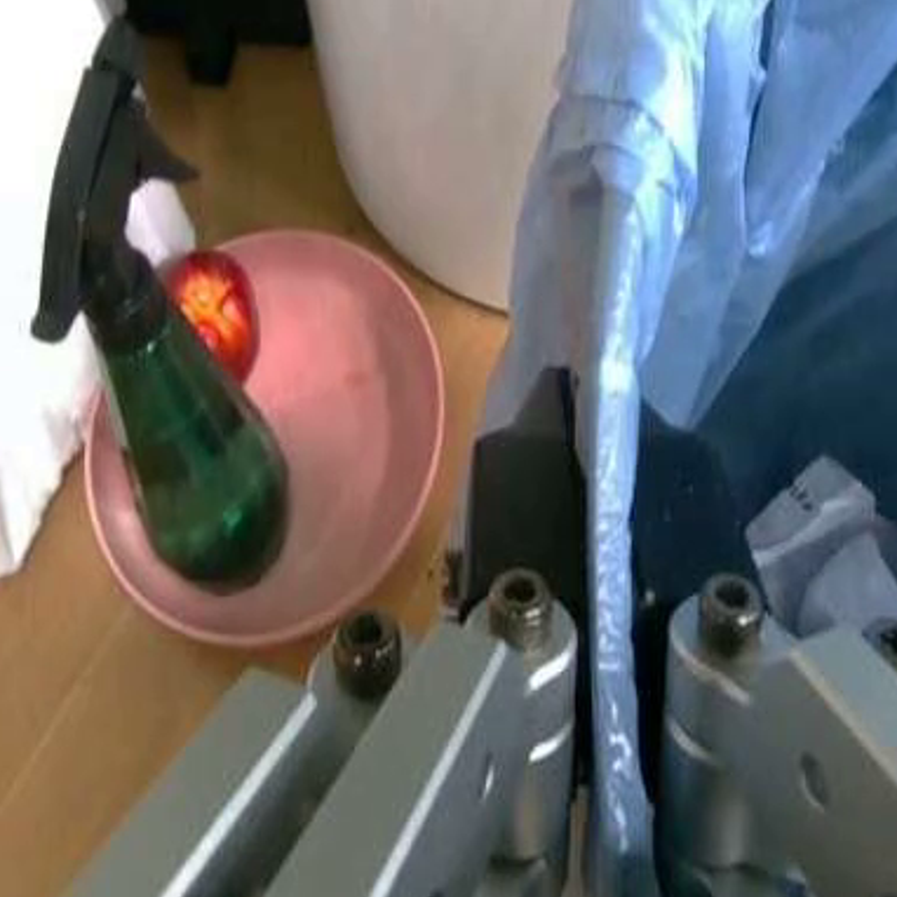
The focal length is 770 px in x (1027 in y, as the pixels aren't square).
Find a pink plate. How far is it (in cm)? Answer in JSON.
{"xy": [344, 379], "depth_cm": 52.8}
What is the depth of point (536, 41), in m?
0.42
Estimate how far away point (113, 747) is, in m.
0.44
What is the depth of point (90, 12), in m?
0.40
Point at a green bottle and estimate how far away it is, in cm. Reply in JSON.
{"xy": [207, 468], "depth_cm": 40.4}
